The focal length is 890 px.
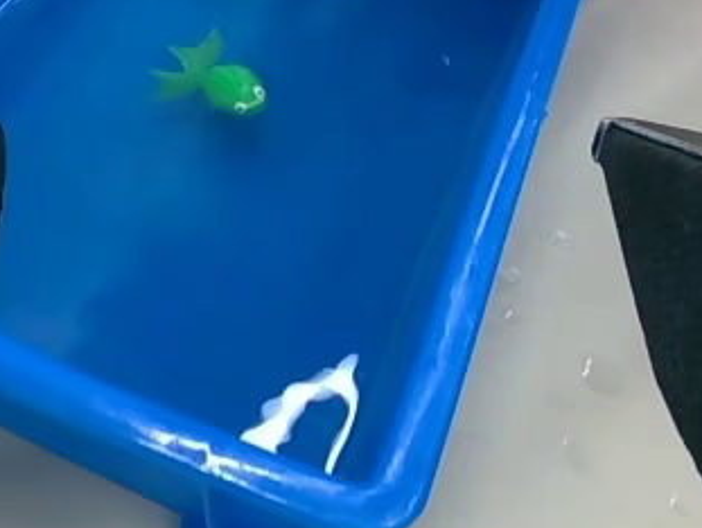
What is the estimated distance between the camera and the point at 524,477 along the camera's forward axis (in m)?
0.246

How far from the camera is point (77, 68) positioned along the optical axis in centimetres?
29.0

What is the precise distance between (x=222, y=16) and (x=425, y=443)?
19.8 centimetres

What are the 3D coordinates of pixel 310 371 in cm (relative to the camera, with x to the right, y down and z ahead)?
(-1.1, 2.8, 24.2)

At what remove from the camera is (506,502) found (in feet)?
0.796

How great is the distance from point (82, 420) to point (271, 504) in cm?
3.9

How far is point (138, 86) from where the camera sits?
0.291 meters

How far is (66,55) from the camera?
0.292m

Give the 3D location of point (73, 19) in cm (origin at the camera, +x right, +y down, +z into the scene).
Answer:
(-9.8, -8.7, 30.2)

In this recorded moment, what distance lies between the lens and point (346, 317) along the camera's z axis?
251 millimetres

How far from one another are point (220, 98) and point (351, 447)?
12.3cm

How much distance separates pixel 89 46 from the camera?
297 millimetres

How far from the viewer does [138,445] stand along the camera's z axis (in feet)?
0.542

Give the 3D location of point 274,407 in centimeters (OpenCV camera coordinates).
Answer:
(-2.1, 3.7, 23.6)

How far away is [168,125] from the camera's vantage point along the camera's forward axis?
28.4 centimetres
